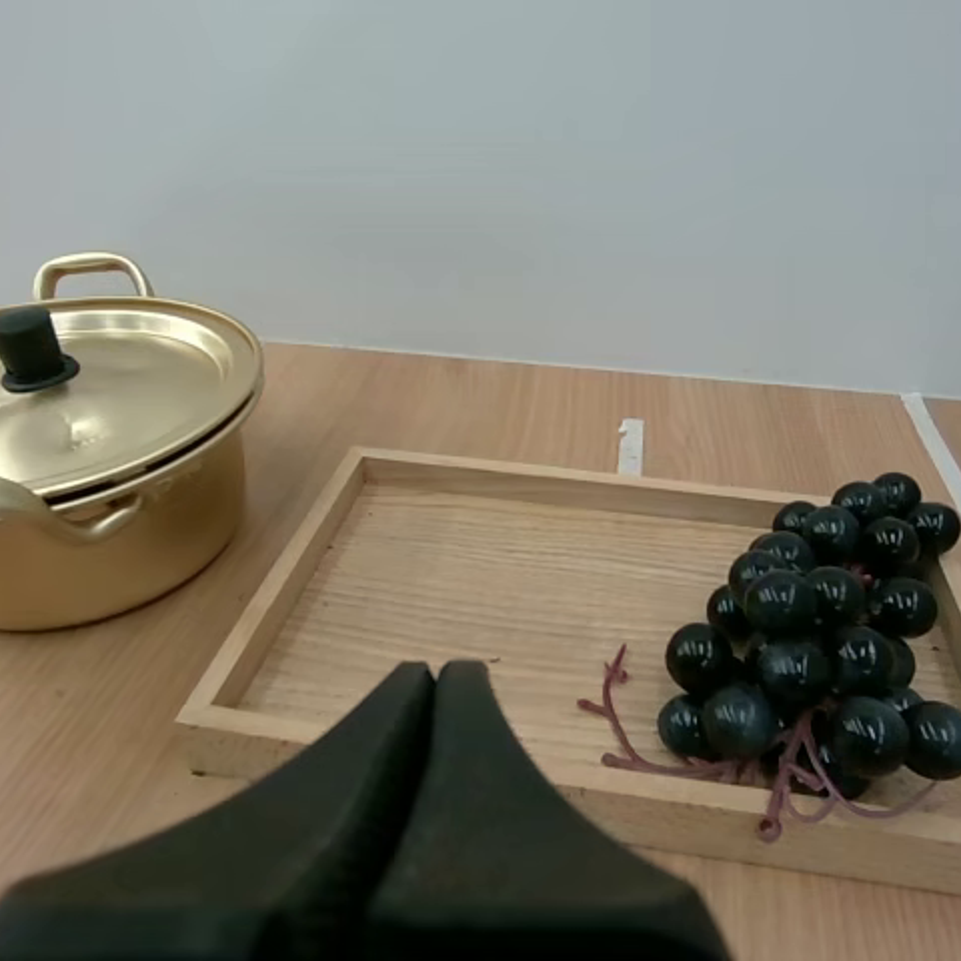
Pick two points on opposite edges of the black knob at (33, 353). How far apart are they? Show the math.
Real size ≈ 3.0 cm
Opposite edges: (18, 308), (45, 388)
Apparent size = √((45 − 18)² + (388 − 308)²) = 84 px
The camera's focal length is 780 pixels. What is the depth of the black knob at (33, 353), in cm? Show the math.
Distance = focal length × real size / apparent size = 780 × 3.0 / 84 = 27.9 cm
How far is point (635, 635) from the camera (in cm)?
28.7
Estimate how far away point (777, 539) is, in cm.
27.0
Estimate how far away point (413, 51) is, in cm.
39.4
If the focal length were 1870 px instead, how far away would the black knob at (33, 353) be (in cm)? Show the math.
Distance = focal length × real size / apparent size = 1870 × 3.0 / 84 = 66.8 cm
